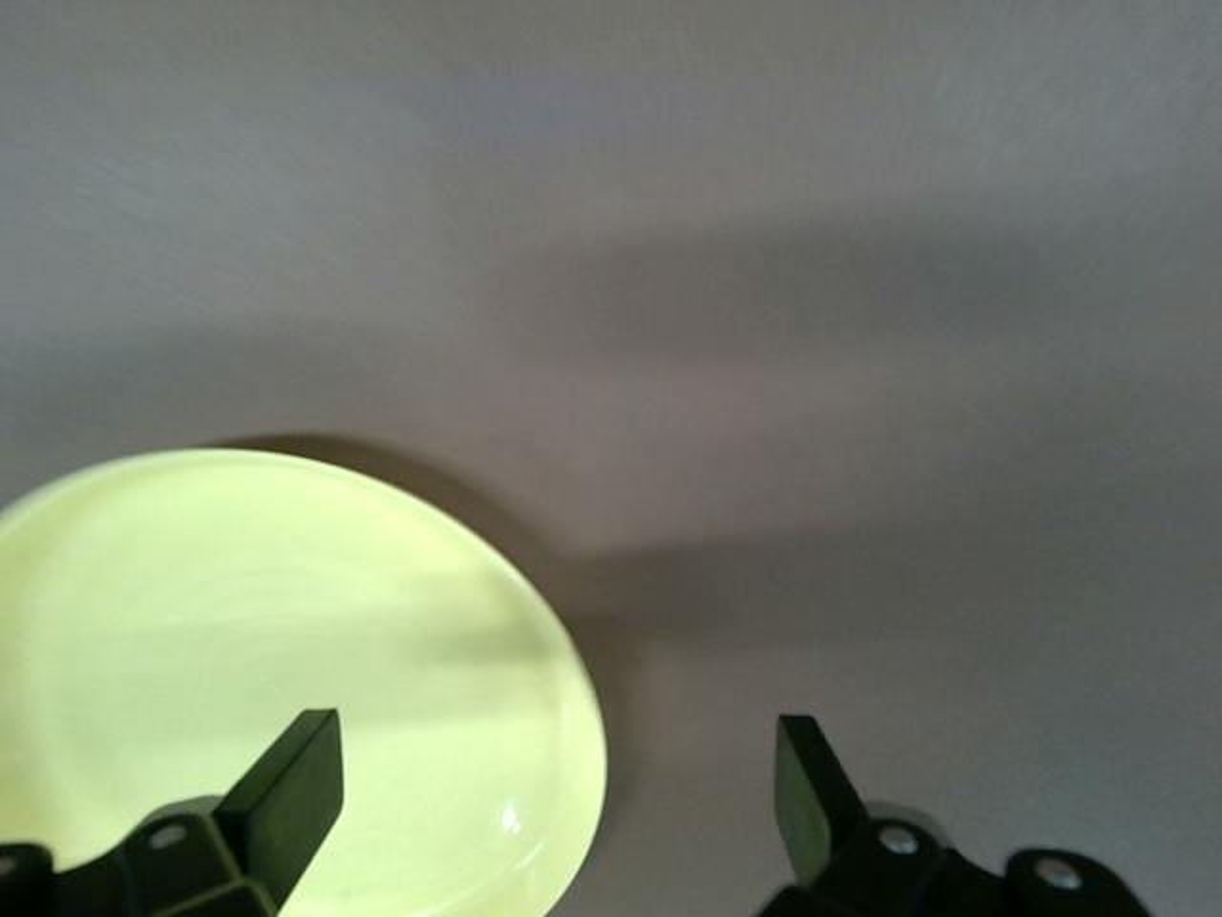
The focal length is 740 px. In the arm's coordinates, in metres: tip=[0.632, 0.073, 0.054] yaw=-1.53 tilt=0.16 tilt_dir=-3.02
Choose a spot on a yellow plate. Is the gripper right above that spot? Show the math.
Yellow plate: pixel (197, 597)
Spot straight below the gripper: (572, 636)
Error right in the image ≈ -0.107 m
Error up in the image ≈ 0.009 m
Image right, in the arm's axes = (cos(yaw), sin(yaw)) = (cos(-1.53), sin(-1.53)) = (0.041, -0.999)
Image up, in the arm's axes = (-sin(yaw), cos(yaw)) = (0.999, 0.041)
Move = error right * image right + error up * image up = -0.107 * (0.041, -0.999) + 0.009 * (0.999, 0.041) = (0.005, 0.107) m
Target = tip + move = (0.632, 0.073) + (0.005, 0.107) = (0.637, 0.180) m
Length of the move = sqrt(0.005^2 + 0.107^2) = 0.107 m
Lined up (within 0.02 m)? 0.107 >= 0.02, so no
